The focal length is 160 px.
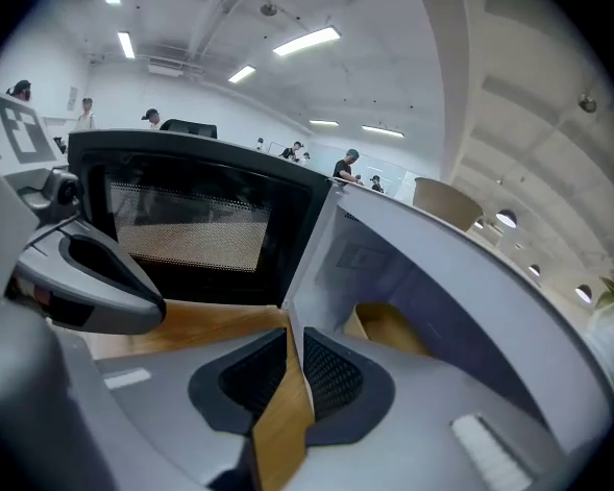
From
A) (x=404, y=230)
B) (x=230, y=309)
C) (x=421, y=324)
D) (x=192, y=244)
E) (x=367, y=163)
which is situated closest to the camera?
(x=404, y=230)

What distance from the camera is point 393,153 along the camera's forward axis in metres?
3.85

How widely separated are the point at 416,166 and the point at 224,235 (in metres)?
5.08

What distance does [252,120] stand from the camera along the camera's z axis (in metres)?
3.69

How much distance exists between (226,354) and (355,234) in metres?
0.21

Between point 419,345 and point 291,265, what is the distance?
244mm

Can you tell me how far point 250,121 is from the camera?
12.037 feet

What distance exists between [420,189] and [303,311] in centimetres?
25.5

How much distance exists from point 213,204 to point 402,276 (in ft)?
1.29

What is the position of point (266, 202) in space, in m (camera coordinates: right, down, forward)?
(-0.050, -0.054, 0.190)

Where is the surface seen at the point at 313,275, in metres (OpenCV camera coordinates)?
(0.010, 0.047, 0.244)

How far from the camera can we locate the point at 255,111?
3.60m

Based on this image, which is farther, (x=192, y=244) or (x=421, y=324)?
(x=421, y=324)

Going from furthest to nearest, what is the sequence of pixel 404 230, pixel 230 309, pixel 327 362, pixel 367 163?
pixel 367 163, pixel 230 309, pixel 404 230, pixel 327 362

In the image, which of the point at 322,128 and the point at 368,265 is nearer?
the point at 368,265

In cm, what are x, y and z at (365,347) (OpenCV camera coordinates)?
(3.2, 5.4, 7.3)

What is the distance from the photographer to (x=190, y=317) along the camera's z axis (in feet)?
0.64

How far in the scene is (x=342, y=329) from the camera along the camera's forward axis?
234 millimetres

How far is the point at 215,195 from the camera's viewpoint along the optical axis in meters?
0.16

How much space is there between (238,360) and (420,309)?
37.5 centimetres

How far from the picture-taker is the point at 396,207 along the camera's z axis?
0.11 m

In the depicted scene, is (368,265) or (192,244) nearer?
(192,244)

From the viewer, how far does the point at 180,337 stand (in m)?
0.17
